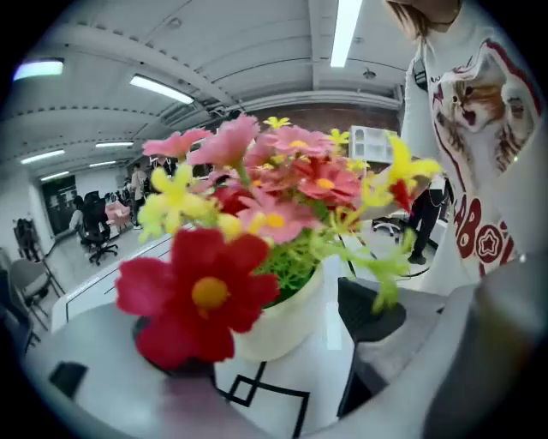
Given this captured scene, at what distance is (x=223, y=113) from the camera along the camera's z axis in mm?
2570

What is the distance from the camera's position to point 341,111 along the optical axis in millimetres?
2218

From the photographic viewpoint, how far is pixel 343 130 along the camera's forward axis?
2.371 metres

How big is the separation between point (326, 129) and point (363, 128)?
2.604 feet

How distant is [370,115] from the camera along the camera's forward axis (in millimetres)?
2058

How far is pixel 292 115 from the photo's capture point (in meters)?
2.500

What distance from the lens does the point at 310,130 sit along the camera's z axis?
2551 mm

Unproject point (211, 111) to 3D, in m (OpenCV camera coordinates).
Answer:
(-1.558, -2.577, 2.410)

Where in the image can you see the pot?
(292, 313)

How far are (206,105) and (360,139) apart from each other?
3.615 metres

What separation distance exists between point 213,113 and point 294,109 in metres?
1.992

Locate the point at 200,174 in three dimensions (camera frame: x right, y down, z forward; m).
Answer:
(-2.164, -1.253, 3.348)

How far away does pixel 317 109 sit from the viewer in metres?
2.335

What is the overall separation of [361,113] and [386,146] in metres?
0.928

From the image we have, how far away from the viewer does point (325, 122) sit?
240.0 centimetres
